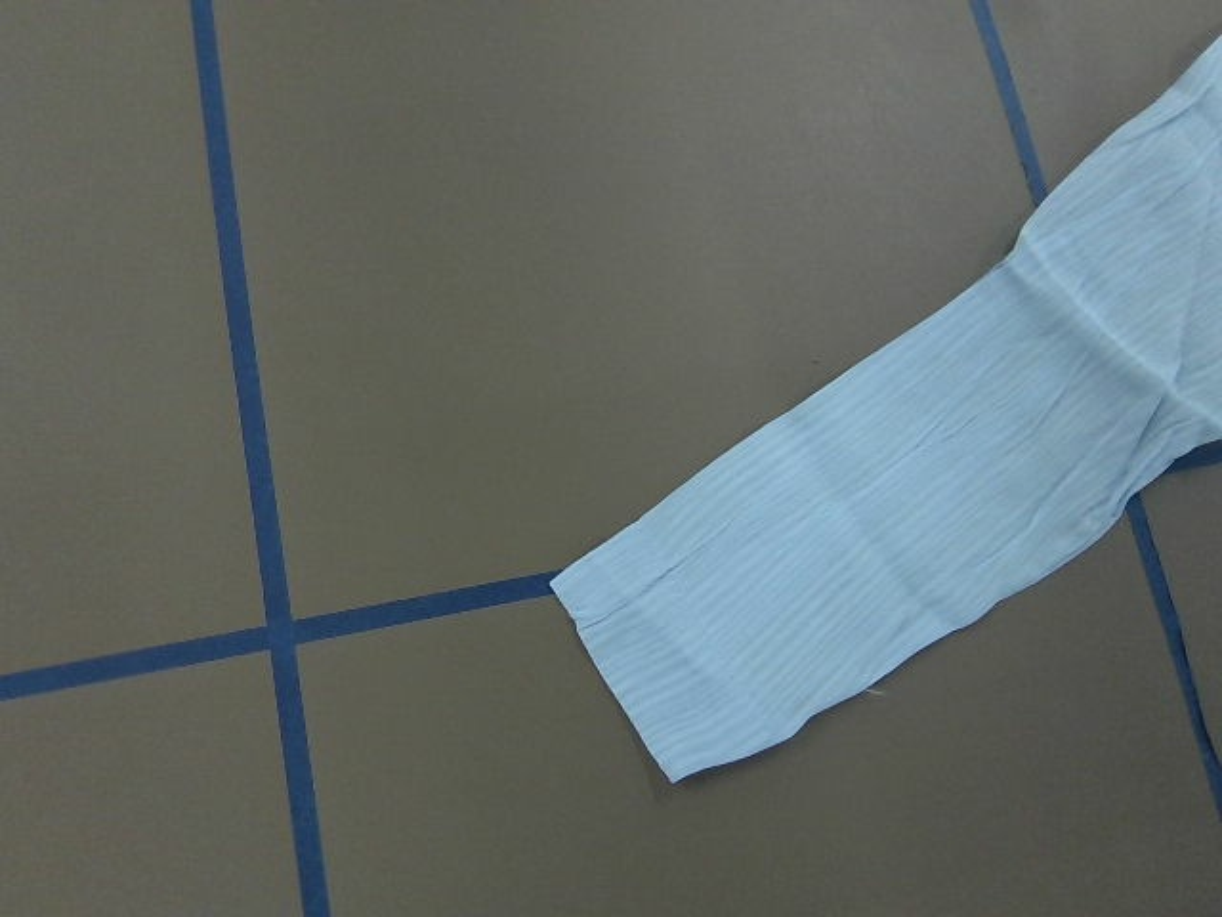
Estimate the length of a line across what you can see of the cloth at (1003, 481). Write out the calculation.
Actual size ≈ 13.2 cm
Endpoints: (892, 344), (1067, 560)
Apparent size = √((1067 − 892)² + (560 − 344)²) = 278 px
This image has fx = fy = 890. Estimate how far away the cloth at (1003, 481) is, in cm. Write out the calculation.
Depth = focal length × actual size / apparent size = 890 × 13.2 / 278 = 42.3 cm
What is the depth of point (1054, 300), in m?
0.45
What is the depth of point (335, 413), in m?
0.39
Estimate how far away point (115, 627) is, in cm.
36.3
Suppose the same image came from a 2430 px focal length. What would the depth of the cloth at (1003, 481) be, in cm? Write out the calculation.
Depth = focal length × actual size / apparent size = 2430 × 13.2 / 278 = 115.4 cm
